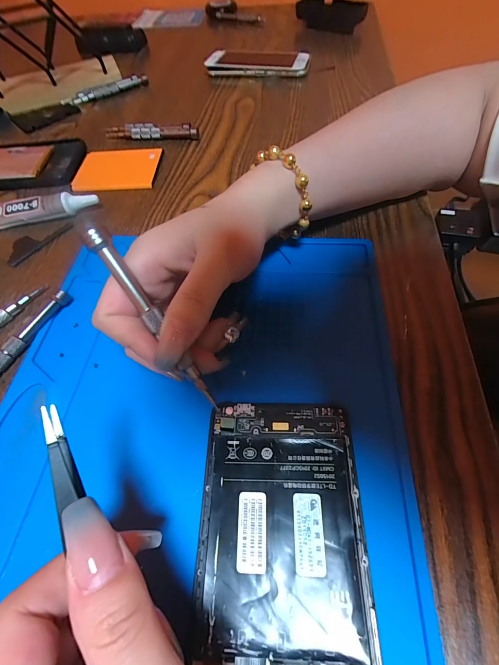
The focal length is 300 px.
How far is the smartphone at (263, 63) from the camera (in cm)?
41.5
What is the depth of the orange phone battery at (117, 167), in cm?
30.5
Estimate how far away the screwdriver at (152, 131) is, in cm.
33.6
